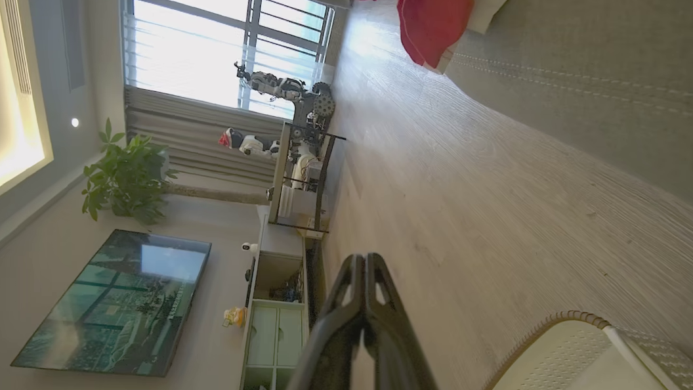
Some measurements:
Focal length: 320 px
What distance is the plant at (125,177) from the camera at? Tell me briefly.
Answer: Close to 327 centimeters.
Which one is deeper in the image, the basket at (565,368) or the low cabinet at (276,315)? Tell me briefly.
Answer: I'd go with the low cabinet.
Give me the depth of the clothing at (430,14). Tell me briefly.
Answer: I'd say 31 centimeters.
